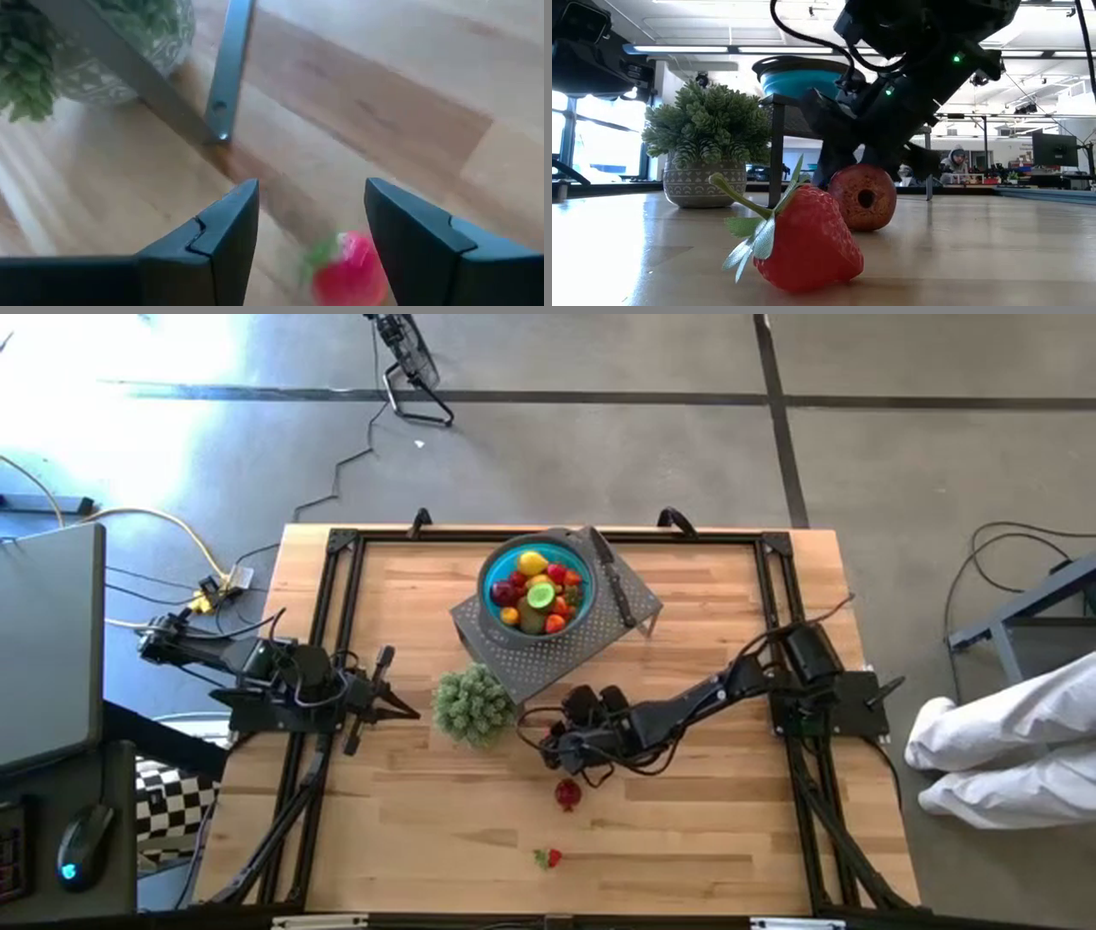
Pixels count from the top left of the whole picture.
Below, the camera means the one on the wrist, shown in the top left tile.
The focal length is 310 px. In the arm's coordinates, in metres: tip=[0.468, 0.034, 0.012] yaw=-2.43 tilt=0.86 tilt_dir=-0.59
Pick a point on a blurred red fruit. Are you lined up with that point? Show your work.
Blurred red fruit: at (351, 270)
Where the gripper would land if lowered straight down: (327, 200)
Error right in the image ~ 0.009 m
Error up in the image ~ -0.026 m
Image right, in the arm's axes = (cos(yaw), sin(yaw)) = (cos(-2.43), sin(-2.43)) = (-0.757, -0.653)
Image up, in the arm's axes = (-sin(yaw), cos(yaw)) = (0.653, -0.757)
Move = error right * image right + error up * image up = 0.009 * (-0.757, -0.653) + (-0.026) * (0.653, -0.757) = (-0.024, 0.014) m
Target = tip + move = (0.468, 0.034) + (-0.024, 0.014) = (0.444, 0.048) m
Distance to move = sqrt((-0.024)**2 + 0.014**2) = 0.028 m
Lined up (within 0.02 m)? 0.028 >= 0.02, so no
